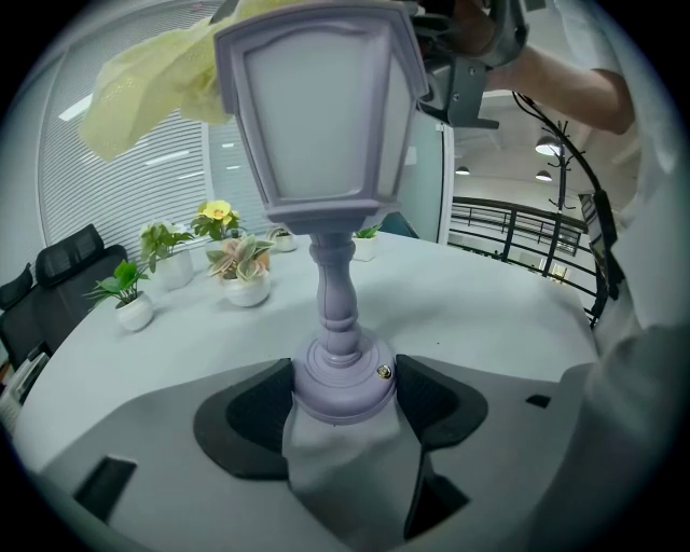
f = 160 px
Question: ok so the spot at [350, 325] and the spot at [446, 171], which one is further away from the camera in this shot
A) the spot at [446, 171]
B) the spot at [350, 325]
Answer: A)

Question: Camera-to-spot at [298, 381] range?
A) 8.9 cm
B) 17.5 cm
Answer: A)

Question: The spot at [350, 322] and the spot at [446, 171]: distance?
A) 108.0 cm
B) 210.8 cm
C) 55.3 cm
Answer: B)

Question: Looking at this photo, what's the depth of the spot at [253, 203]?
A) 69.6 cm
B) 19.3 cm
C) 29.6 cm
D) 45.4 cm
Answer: A)

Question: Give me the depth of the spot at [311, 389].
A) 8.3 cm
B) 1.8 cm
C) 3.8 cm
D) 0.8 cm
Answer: A)

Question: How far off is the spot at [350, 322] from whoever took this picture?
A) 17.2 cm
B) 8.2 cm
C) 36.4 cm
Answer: B)

